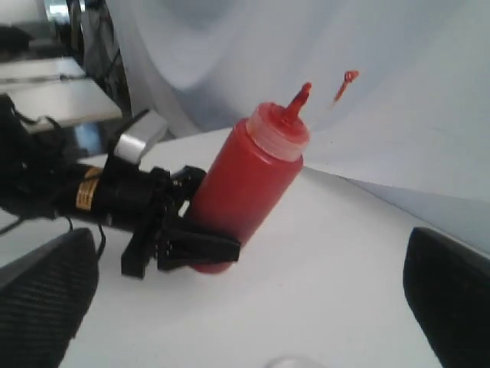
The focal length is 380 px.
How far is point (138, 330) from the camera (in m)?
0.438
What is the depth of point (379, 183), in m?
0.679
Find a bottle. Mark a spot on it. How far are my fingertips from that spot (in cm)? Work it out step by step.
Where the fingertips would meet: at (249, 274), depth ≈ 12.0 cm
Bottle: at (245, 192), depth ≈ 31.0 cm
Ahead = object depth − fingertip depth = 31.0 − 12.0 = 19.0 cm
Right of the fingertips ≈ -0.1 cm
Down from the fingertips ≈ -1.3 cm
Distance = √(ahead² + right² + down²) = √(19.0² + (-0.1)² + (-1.3)²) = 19.0 cm
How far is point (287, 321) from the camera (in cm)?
44.9
